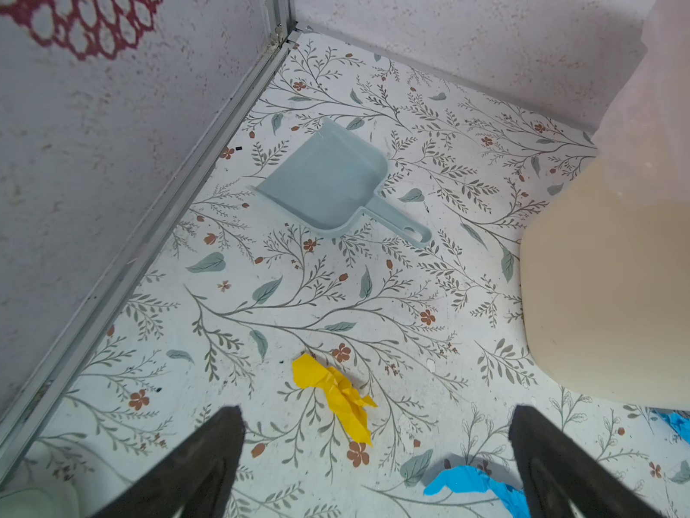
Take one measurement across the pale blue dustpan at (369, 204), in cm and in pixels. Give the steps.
Actual span: about 18.5 cm
Endpoints: (292, 153), (428, 244)
Apparent span = sqrt((428 - 292)^2 + (244 - 153)^2) = 164 px
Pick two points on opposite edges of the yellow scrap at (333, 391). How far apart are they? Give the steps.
Actual span: about 7.8 cm
Endpoints: (299, 357), (367, 424)
Apparent span = sqrt((367 - 299)^2 + (424 - 357)^2) = 95 px
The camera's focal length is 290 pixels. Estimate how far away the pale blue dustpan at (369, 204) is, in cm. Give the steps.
Distance from the camera = focal length * actual span / apparent span = 290 * 18.5 / 164 = 32.7 cm
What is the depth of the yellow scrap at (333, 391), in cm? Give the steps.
Distance from the camera = focal length * actual span / apparent span = 290 * 7.8 / 95 = 23.8 cm
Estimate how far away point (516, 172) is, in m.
0.383
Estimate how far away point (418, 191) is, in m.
0.350
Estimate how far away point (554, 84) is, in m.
0.437
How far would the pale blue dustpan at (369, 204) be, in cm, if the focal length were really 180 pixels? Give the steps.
Distance from the camera = focal length * actual span / apparent span = 180 * 18.5 / 164 = 20.3 cm
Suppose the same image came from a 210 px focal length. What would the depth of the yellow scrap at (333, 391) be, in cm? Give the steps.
Distance from the camera = focal length * actual span / apparent span = 210 * 7.8 / 95 = 17.2 cm
